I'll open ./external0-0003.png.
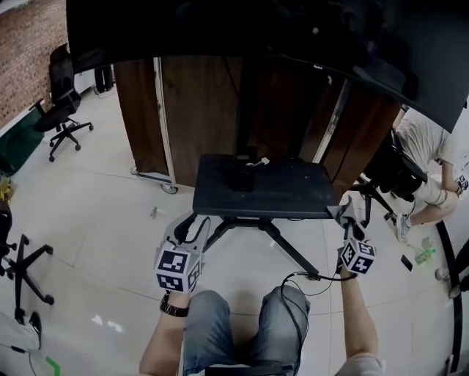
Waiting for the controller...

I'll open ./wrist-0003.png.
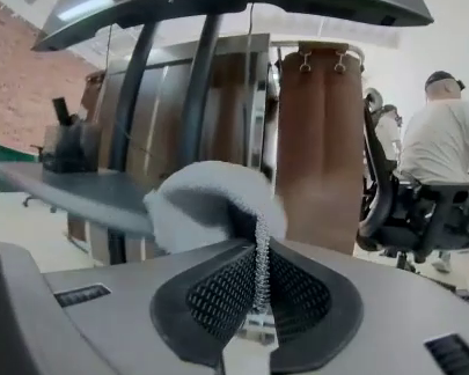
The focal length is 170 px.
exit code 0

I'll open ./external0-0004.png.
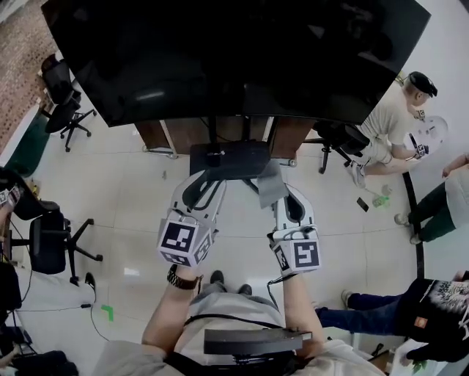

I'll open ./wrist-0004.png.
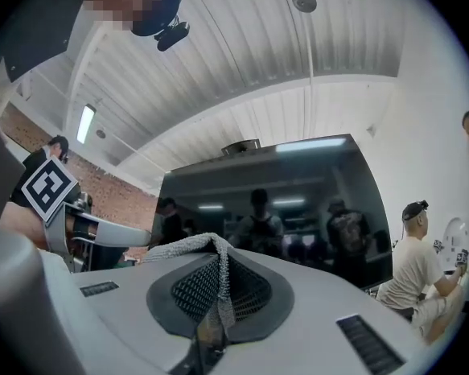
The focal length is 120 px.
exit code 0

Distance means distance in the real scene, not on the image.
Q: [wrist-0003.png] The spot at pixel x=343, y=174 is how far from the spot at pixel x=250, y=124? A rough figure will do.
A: About 29 cm.
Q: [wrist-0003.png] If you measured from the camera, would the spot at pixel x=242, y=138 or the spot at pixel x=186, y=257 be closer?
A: The spot at pixel x=186, y=257, it seems.
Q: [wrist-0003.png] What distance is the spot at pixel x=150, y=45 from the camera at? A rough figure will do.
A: Looks like 39 cm.
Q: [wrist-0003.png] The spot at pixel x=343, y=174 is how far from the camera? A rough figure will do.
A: It's 42 cm away.
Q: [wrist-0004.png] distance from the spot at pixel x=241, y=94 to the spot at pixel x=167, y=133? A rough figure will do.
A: Just about 141 cm.
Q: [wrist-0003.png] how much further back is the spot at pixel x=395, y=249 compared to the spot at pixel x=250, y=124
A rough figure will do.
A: My estimate is 10 cm.
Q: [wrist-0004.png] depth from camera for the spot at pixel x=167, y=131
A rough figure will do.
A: Roughly 180 cm from the viewpoint.
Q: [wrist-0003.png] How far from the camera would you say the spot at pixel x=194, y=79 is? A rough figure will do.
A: That's 36 cm.
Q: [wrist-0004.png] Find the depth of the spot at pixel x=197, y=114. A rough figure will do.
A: 156 cm from the camera.
